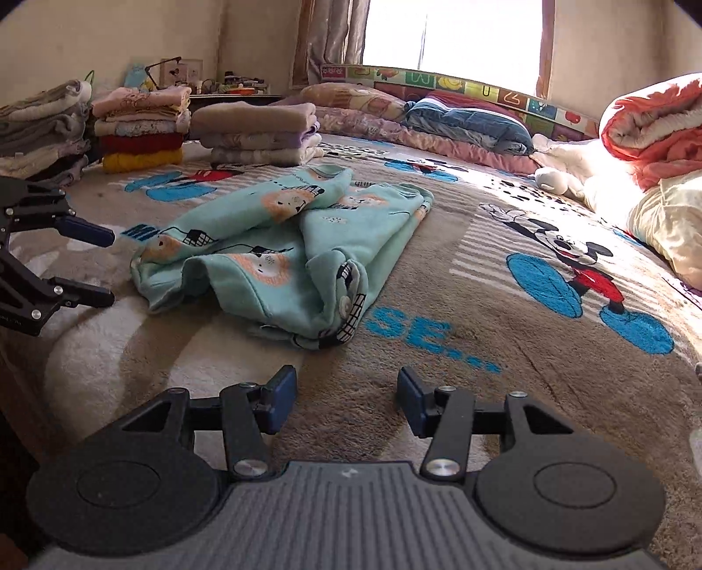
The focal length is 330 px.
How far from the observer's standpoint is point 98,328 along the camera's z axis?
6.87 inches

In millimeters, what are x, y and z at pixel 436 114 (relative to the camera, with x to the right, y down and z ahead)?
(379, -766, 1195)

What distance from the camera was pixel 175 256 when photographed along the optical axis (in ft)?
0.770

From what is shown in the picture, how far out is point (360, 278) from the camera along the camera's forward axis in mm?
186

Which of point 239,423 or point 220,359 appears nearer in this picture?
point 239,423

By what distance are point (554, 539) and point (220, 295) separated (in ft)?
0.623

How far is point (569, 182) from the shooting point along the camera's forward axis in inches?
34.04

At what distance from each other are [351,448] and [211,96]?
6.106 feet

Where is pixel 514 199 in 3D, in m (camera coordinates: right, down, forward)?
(0.364, -0.209, 0.622)

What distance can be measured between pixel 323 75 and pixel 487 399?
2.050 metres

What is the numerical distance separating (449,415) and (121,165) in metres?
0.770

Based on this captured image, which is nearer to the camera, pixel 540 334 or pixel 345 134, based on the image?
pixel 540 334

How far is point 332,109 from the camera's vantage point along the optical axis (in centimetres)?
138.2

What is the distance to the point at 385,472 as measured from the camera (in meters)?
0.057

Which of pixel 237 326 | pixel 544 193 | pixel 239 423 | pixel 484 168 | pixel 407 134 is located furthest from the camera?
pixel 407 134

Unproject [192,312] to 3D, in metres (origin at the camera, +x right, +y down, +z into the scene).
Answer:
(-0.103, 0.011, 0.201)

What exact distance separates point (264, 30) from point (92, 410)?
8.319 feet

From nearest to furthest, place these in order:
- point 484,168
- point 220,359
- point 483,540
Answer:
point 483,540 → point 220,359 → point 484,168

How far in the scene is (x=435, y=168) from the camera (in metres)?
0.820

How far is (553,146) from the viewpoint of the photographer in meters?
1.046

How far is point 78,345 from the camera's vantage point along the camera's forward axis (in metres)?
0.158

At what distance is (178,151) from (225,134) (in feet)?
0.438

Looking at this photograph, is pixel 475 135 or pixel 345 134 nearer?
pixel 475 135
